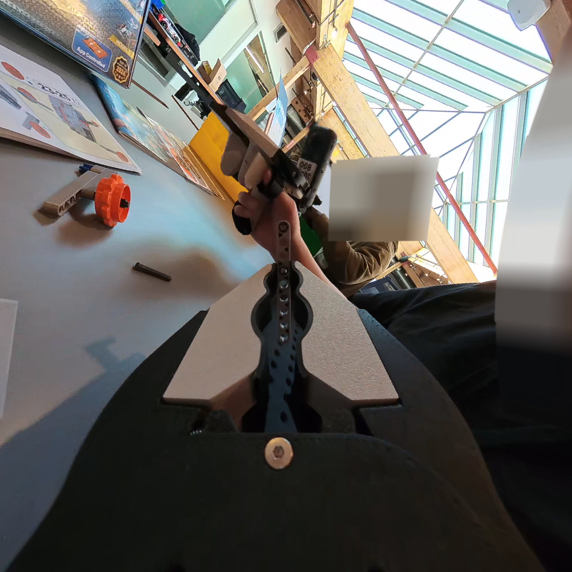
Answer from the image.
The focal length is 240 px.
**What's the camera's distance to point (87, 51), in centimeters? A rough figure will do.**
~29 centimeters

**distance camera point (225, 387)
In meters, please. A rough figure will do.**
~0.07 meters

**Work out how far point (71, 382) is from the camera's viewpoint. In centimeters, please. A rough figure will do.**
~11 centimeters

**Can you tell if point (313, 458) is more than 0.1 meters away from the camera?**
No

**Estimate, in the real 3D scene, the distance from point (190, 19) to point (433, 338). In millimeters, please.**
~6617 millimeters

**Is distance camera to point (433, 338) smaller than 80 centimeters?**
Yes

